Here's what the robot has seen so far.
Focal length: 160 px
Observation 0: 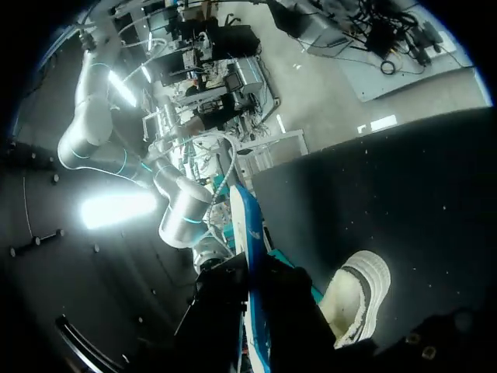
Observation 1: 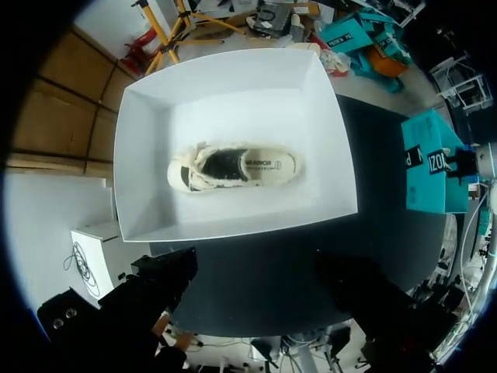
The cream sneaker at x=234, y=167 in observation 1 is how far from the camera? 0.3 m
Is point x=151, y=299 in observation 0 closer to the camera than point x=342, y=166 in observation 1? No
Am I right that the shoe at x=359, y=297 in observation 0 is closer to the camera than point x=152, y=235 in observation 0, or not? Yes
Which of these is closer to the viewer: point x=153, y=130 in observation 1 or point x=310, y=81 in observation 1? Point x=310, y=81 in observation 1
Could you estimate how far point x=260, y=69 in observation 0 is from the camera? 1.4 m
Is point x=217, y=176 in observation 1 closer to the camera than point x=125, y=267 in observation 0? Yes
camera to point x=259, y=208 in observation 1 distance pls 0.3 m
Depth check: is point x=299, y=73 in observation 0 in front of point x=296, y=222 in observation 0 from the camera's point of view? No
